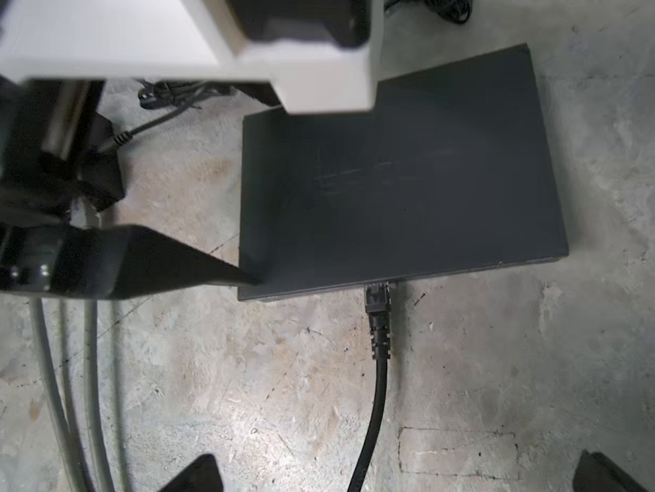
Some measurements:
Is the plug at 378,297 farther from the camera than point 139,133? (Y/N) N.
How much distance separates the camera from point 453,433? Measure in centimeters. That's 15.6 cm.
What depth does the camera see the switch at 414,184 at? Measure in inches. The camera is 6.7 in from the switch at 414,184.
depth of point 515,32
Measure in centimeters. That's 19.9 cm.
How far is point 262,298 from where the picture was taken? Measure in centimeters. It's about 19.0 cm away.
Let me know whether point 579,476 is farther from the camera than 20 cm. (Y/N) N.
